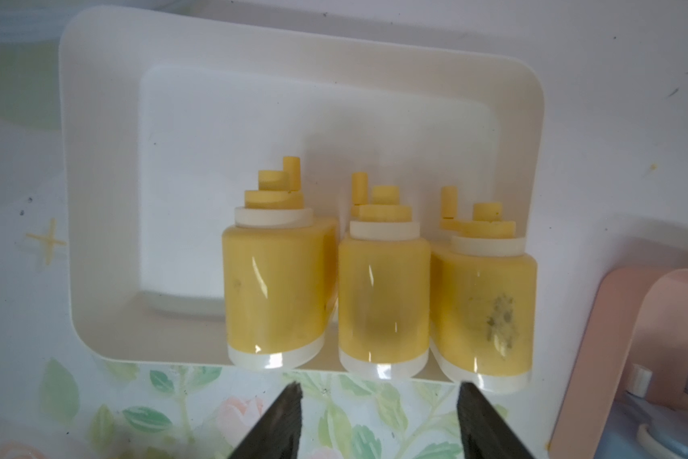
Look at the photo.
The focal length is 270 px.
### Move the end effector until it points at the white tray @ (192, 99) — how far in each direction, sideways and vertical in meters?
left: 0.131, up: 0.085

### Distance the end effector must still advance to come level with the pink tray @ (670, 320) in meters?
0.106

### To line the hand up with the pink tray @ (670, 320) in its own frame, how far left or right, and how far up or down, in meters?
right: 0.232, down: 0.064

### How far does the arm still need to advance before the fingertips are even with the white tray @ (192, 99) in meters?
0.142

